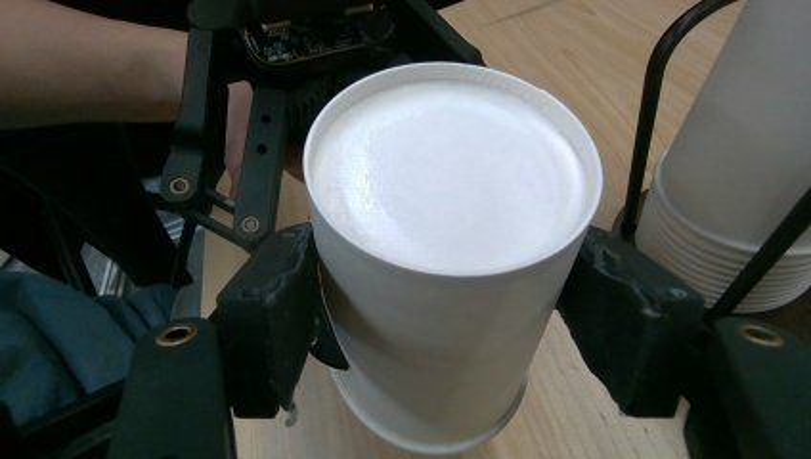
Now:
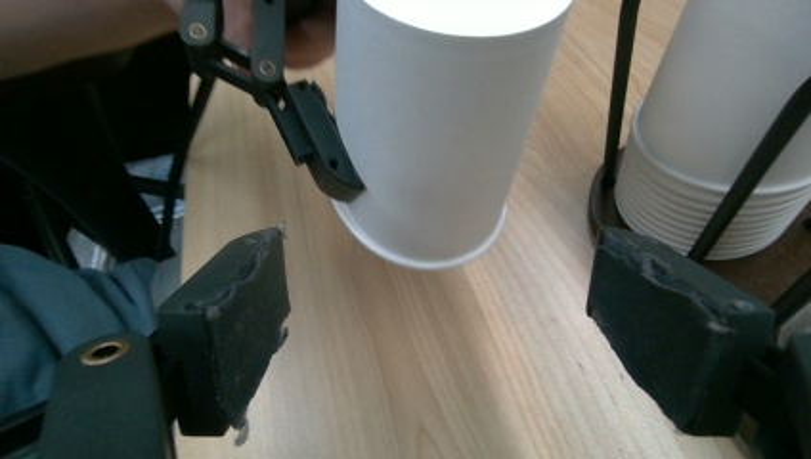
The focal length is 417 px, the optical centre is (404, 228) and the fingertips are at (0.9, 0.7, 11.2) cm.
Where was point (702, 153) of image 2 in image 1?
[724, 218]
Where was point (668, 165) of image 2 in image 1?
[691, 221]
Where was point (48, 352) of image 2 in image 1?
[70, 386]
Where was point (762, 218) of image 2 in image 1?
[788, 277]
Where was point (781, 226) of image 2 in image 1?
[805, 284]
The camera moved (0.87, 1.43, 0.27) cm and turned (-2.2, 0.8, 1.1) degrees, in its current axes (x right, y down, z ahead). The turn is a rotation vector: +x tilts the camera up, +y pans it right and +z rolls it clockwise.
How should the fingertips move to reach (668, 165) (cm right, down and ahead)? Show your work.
Same point in image 1: (691, 221)
Lens distortion: small
With the camera's turn undone = (691, 221) rotated by (2.2, -0.8, -1.1) degrees = (683, 200)
Disparity in y = 200 − 165 = 35 px
Pixels from centre = 200 − 228 = -28 px
Depth = (focal length × move down − pixels from centre × move ahead) ÷ disparity = (417 × 1.43 − (-28) × 0.27) ÷ 35 = (596.31 − (-7.56)) ÷ 35 = 603.87 ÷ 35 = 17.3 cm
Right of the camera = (x − centre x) × depth ÷ focal length = (668 − 404) × 17.3 ÷ 417 = 11.0 cm
Down from the camera = (y − centre y) × depth ÷ focal length = (165 − 228) × 17.3 ÷ 417 = -2.6 cm
From the fingertips = (right, down, depth) − fingertips = (11.0, -2.6, 17.3) − (0.9, 0.7, 11.2) = (10.1, -3.3, 6.1) cm
Between the fingers? no
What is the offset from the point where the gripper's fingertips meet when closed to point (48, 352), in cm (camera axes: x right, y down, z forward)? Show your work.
Same point in image 1: (70, 386)
Lens distortion: small
With the camera's turn undone = (70, 386) rotated by (2.2, -0.8, -1.1) degrees = (68, 376)
Disparity in y = 376 − 352 = 24 px
Pixels from centre = 376 − 228 = 148 px
Depth = (focal length × move down − pixels from centre × move ahead) ÷ disparity = (417 × 1.43 − 148 × 0.27) ÷ 24 = (596.31 − 39.96) ÷ 24 = 556.35 ÷ 24 = 23.2 cm
Right of the camera ≈ -20.0 cm
Down from the camera ≈ 7.0 cm
From the fingertips = (right, down, depth) − fingertips = (-20.0, 7.0, 23.2) − (0.9, 0.7, 11.2) = (-20.9, 6.3, 12.0) cm
Between the fingers? no
